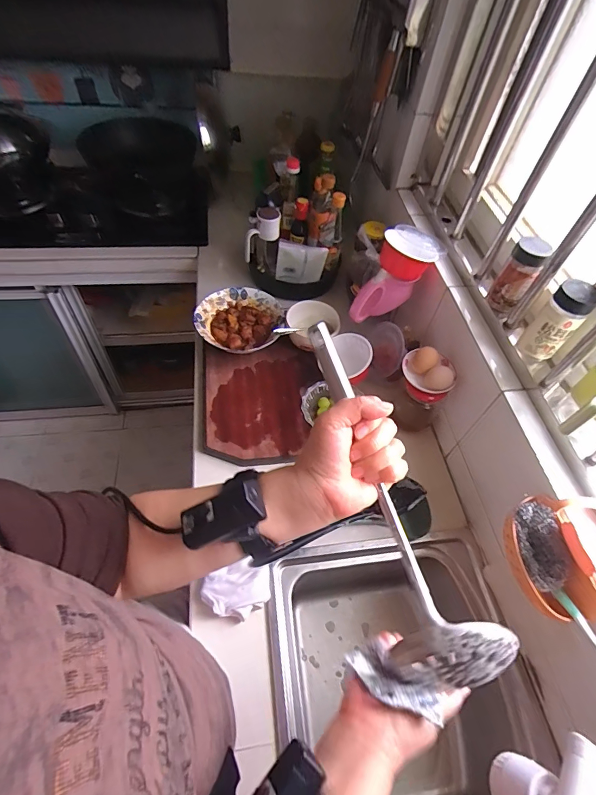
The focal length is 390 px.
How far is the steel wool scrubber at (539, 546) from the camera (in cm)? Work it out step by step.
Opposite edges: (527, 499), (558, 590)
True size ~ 12.5 cm
Size in pixels = sqrt((558 - 527)**2 + (590 - 499)**2) = 96 px
Distance from the camera = focal length * true size / size in pixels = 390 * 12.5 / 96 = 50.8 cm
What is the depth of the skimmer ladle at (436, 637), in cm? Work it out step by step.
Opposite edges: (308, 330), (511, 664)
True size ~ 35.9 cm
Size in pixels = sqrt((511 - 308)**2 + (664 - 330)**2) = 391 px
Distance from the camera = focal length * true size / size in pixels = 390 * 35.9 / 391 = 35.8 cm
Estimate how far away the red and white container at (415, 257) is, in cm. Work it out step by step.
Opposite edges: (385, 231), (438, 260)
True size ~ 12.7 cm
Size in pixels = sqrt((438 - 385)**2 + (260 - 231)**2) = 60 px
Distance from the camera = focal length * true size / size in pixels = 390 * 12.7 / 60 = 82.5 cm
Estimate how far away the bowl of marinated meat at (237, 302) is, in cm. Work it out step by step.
Opposite edges: (193, 318), (283, 318)
True size ~ 21.4 cm
Size in pixels = 283 - 193 = 90 px
Distance from the camera = focal length * true size / size in pixels = 390 * 21.4 / 90 = 92.7 cm
